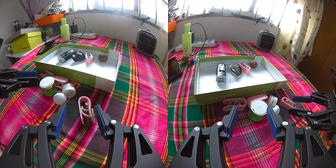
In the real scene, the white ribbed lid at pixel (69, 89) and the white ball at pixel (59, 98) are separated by 2.4 cm, point to point.
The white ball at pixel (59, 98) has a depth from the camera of 13.9 cm.
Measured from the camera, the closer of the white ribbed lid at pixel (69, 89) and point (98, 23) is the white ribbed lid at pixel (69, 89).
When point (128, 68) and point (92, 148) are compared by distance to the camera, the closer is point (92, 148).
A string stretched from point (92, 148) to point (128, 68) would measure 24.1 cm.
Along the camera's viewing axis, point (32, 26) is 49.3 cm out.
